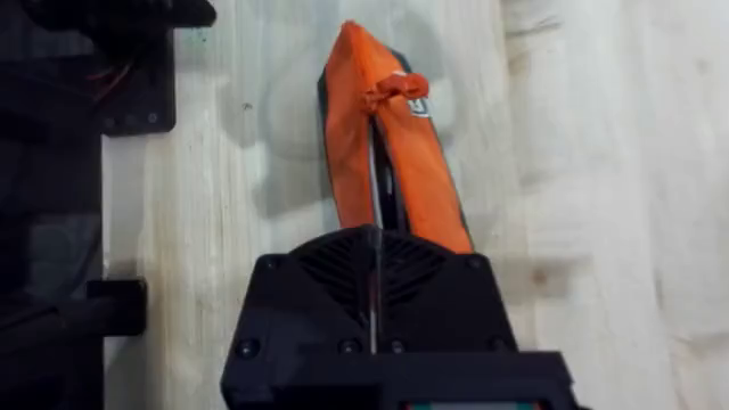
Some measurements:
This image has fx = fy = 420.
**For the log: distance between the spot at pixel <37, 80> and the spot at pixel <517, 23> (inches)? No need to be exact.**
~17 in

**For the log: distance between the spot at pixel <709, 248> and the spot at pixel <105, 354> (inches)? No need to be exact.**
~19 in

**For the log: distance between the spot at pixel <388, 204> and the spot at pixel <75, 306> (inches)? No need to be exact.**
~10 in

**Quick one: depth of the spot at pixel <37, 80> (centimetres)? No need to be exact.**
~37 cm

